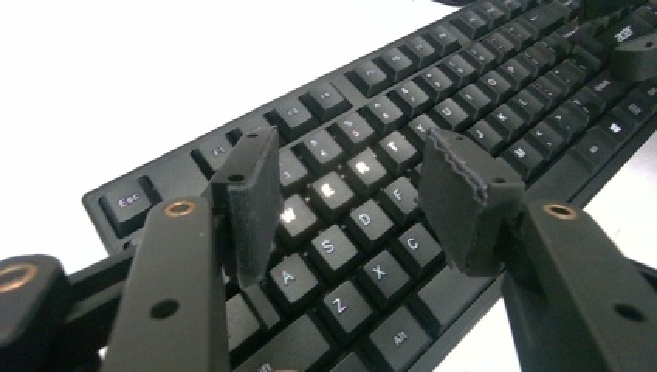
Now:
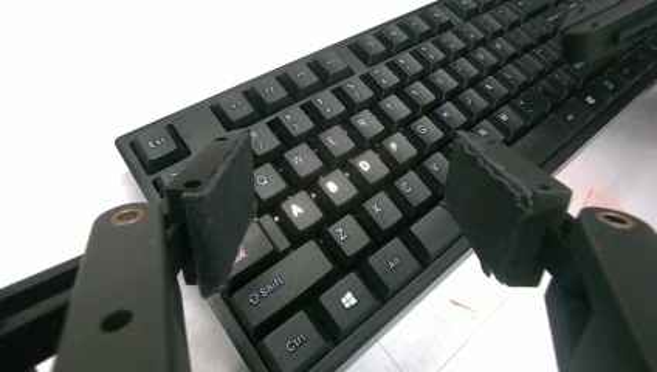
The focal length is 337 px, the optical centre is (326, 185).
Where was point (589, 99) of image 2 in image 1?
[614, 127]
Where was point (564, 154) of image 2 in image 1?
[589, 192]
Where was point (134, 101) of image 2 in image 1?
[108, 144]
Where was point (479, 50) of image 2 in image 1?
[490, 74]
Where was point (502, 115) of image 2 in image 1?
[518, 150]
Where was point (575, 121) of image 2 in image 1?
[600, 153]
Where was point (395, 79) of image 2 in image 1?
[398, 113]
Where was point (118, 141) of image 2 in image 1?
[86, 199]
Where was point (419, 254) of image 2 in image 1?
[428, 325]
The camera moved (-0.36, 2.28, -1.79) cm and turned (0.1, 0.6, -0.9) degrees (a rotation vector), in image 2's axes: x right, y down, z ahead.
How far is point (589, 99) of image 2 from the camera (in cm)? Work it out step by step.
Match in image 1: (614, 127)
Lens distortion: small
With the camera's turn undone = (614, 127) rotated by (-0.1, -0.6, 0.9) degrees = (609, 133)
Disparity in y = 133 - 99 = 34 px
Pixels from centre = 133 - 185 = -52 px
Depth = (focal length · move down - pixels from centre · move ahead) / disparity = (337 · 2.28 - (-52) · (-1.79)) / 34 = (768.36 - 93.08) / 34 = 675.28 / 34 = 19.9 cm
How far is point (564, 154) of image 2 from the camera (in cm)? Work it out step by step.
Match in image 1: (589, 192)
Lens distortion: small
With the camera's turn undone = (589, 192) rotated by (-0.1, -0.6, 0.9) degrees = (583, 197)
Disparity in y = 197 - 154 = 43 px
Pixels from centre = 197 - 185 = 12 px
Depth = (focal length · move down - pixels from centre · move ahead) / disparity = (337 · 2.28 - 12 · (-1.79)) / 43 = (768.36 - (-21.48)) / 43 = 789.84 / 43 = 18.4 cm
